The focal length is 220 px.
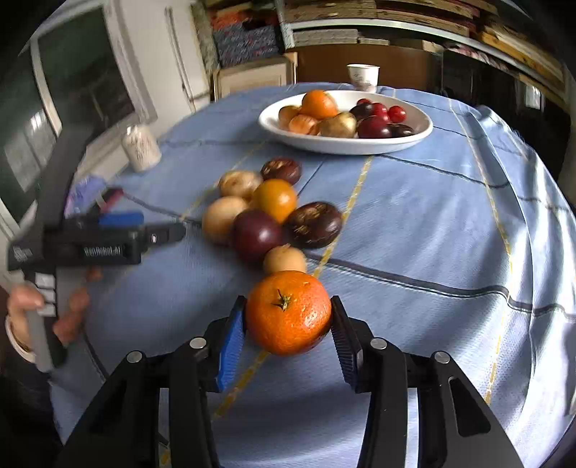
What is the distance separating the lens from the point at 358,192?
202mm

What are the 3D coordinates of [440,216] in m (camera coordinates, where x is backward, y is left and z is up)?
(-0.168, -0.138, 0.026)

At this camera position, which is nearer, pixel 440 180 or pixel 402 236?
pixel 402 236

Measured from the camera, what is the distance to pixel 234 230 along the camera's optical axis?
0.487 feet

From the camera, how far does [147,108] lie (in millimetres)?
1009

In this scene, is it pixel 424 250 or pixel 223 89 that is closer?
pixel 424 250

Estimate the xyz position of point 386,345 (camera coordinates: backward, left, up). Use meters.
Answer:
(-0.072, -0.037, -0.038)

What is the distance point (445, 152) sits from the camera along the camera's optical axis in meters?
0.234

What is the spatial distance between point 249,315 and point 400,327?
0.091 m

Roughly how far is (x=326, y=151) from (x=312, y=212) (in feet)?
0.345

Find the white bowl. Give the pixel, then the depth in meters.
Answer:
(320, 143), 0.216 meters

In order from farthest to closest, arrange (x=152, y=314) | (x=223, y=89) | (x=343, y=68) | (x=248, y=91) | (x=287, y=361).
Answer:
(x=223, y=89)
(x=343, y=68)
(x=248, y=91)
(x=152, y=314)
(x=287, y=361)

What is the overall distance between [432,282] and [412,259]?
0.078ft

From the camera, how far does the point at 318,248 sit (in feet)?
0.555

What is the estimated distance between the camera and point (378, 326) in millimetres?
122

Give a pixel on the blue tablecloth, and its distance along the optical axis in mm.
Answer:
(425, 223), 166 mm

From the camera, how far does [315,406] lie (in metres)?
0.094

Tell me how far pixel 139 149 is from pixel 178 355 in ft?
1.306

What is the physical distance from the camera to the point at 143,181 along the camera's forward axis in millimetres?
316
